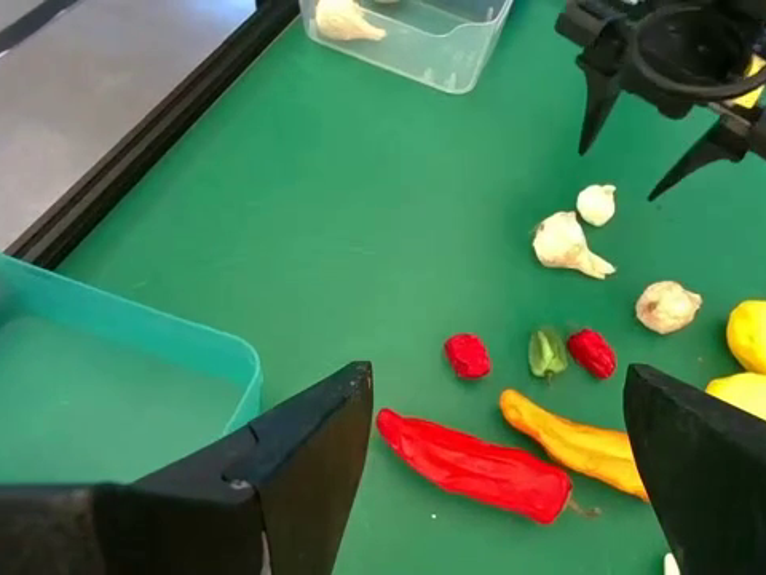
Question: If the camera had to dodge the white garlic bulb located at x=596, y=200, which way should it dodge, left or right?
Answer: left

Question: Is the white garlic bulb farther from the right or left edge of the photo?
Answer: left

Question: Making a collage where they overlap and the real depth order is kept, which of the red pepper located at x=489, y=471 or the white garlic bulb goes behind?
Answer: the white garlic bulb

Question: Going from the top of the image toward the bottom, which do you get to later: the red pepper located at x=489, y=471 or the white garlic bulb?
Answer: the red pepper

